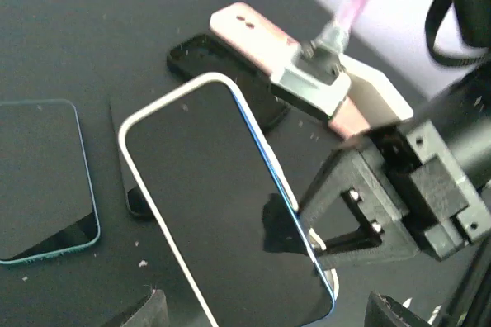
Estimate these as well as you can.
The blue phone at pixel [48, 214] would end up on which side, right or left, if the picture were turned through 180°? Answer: Right.
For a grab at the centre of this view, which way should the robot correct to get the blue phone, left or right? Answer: Left.
